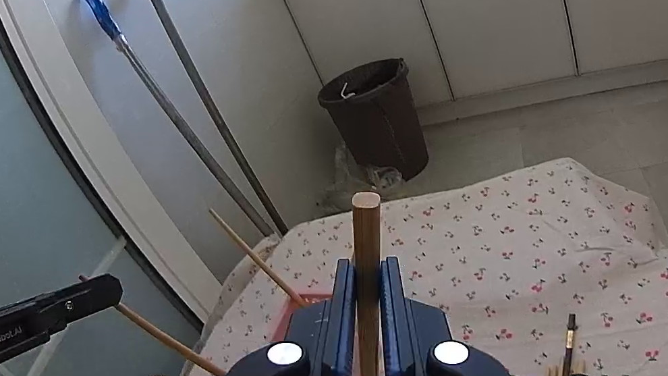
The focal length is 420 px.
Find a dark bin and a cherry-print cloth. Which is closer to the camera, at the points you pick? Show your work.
Dark bin: pixel (376, 119), depth ≈ 106.2 cm
Cherry-print cloth: pixel (519, 250), depth ≈ 47.2 cm
Compare the depths: 47.2 < 106.2
Closer: cherry-print cloth
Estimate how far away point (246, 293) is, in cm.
60.8
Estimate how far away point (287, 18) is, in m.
1.216
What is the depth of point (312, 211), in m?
1.174
